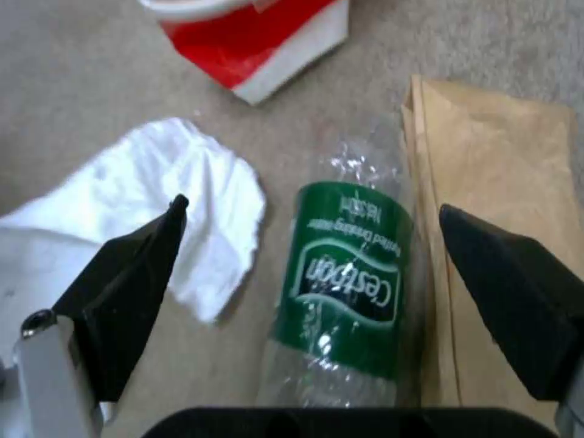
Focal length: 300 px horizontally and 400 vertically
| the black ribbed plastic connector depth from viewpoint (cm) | Not found. |
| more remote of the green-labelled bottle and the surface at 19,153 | surface at 19,153 |
